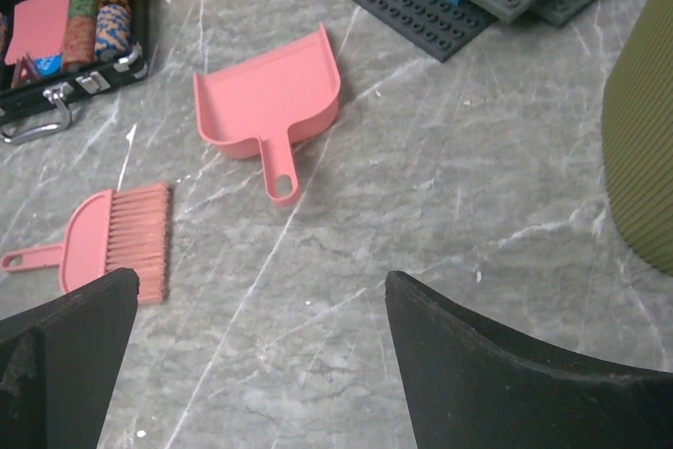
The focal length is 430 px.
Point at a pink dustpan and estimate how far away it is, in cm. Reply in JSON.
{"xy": [266, 100], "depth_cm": 42.7}
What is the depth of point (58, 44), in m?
0.510
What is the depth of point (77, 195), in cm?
45.7
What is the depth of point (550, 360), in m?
0.074
